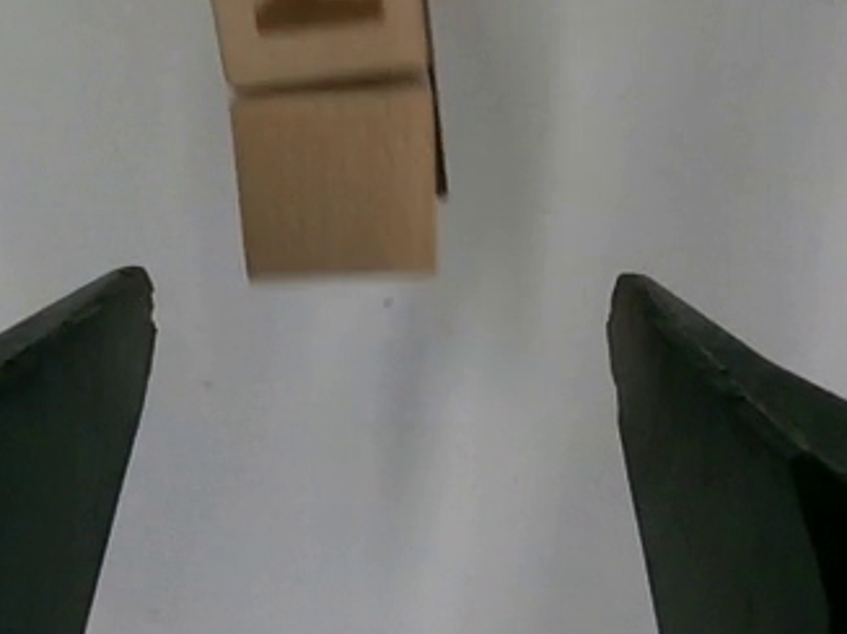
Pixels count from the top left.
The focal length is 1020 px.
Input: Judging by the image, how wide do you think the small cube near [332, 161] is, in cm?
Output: 2.9 centimetres
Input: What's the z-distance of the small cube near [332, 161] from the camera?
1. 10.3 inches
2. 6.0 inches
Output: 2
